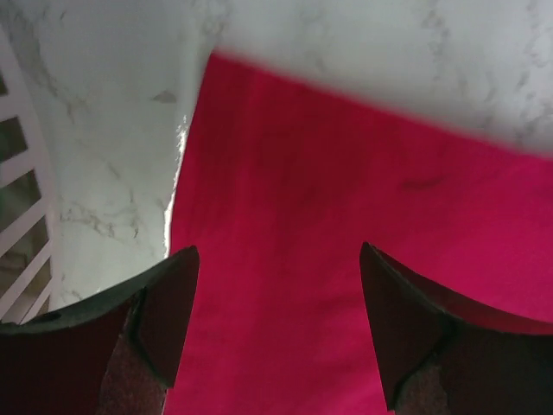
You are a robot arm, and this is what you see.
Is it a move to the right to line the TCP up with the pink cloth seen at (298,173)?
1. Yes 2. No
1.
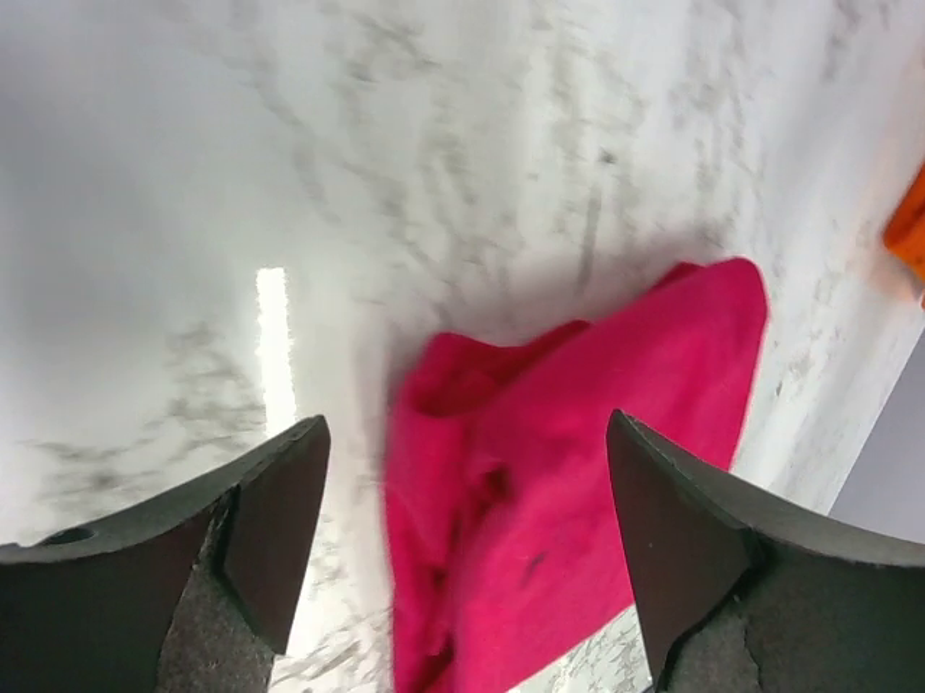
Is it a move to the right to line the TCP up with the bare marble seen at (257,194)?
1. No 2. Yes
1.
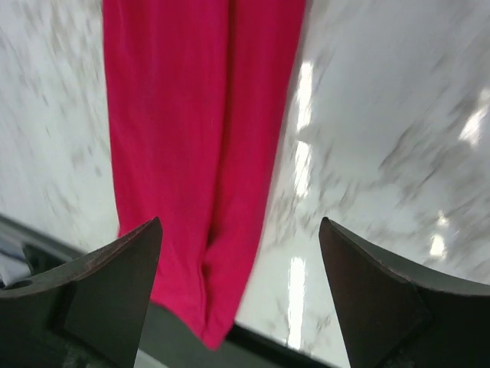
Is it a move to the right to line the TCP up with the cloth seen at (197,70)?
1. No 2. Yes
1.
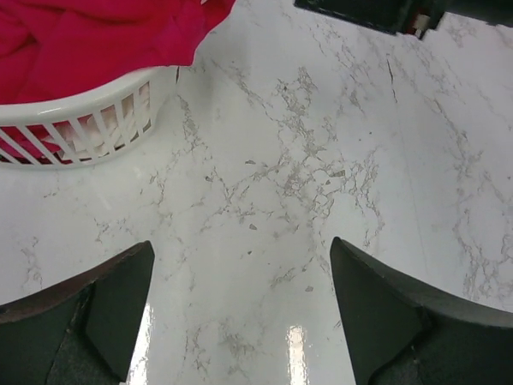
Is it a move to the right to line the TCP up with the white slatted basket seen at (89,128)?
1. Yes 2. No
2.
